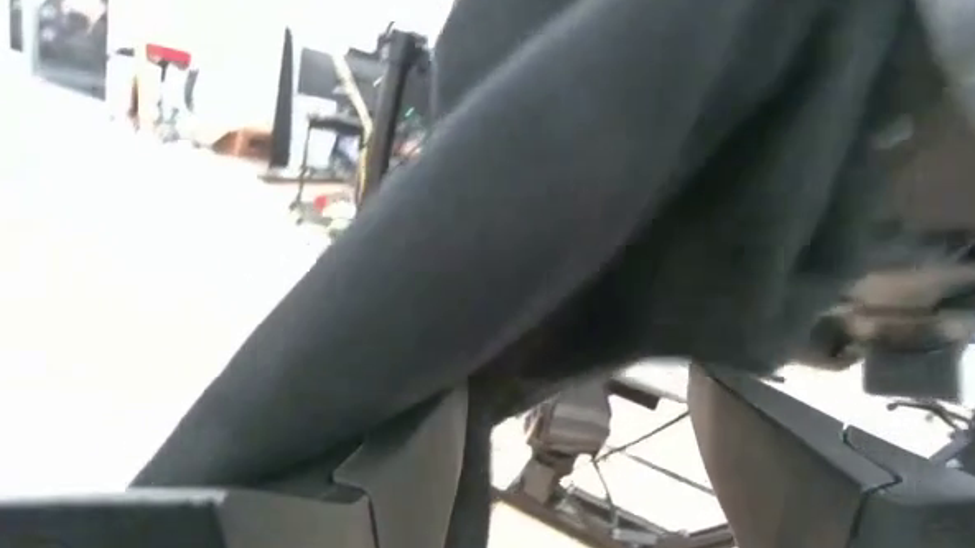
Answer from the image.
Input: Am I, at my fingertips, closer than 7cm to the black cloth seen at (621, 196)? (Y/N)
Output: Y.
